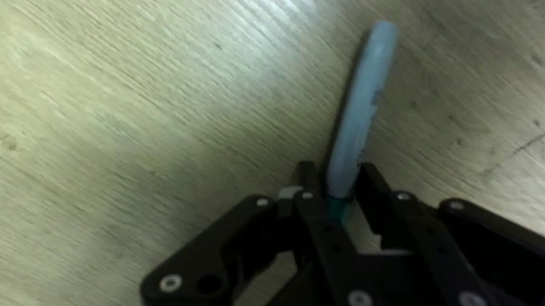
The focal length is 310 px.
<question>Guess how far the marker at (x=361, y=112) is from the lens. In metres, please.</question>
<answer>0.152</answer>
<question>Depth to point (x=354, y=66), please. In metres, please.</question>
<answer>0.164</answer>
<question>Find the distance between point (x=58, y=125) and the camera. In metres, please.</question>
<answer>0.157</answer>
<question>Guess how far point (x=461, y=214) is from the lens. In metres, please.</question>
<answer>0.115</answer>
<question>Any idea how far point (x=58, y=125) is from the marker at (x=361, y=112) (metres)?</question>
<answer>0.151</answer>
